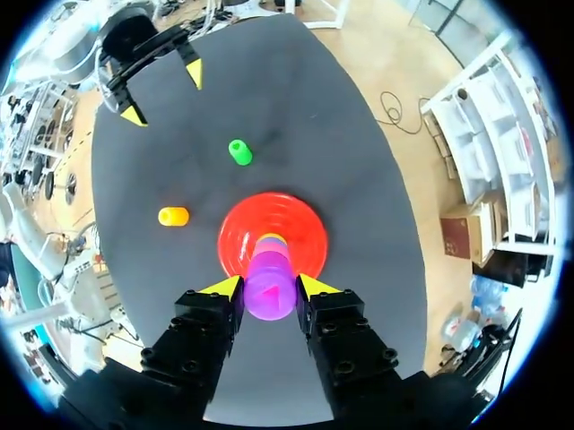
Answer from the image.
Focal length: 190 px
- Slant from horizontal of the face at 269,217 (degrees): 3°
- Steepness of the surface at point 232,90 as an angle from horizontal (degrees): 0°
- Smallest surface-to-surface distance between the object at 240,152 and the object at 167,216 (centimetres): 11.7 cm
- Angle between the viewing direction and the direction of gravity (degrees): 1°
